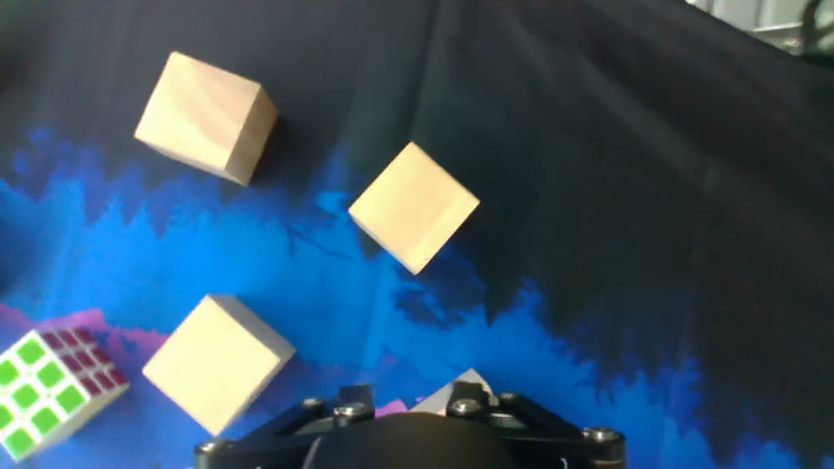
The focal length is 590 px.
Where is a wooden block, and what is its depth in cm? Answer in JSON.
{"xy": [412, 209], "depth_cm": 36.4}
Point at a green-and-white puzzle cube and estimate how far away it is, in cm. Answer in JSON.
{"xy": [61, 382], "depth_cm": 34.8}
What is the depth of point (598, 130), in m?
0.433
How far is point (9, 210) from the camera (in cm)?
40.8
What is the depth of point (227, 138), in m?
0.361
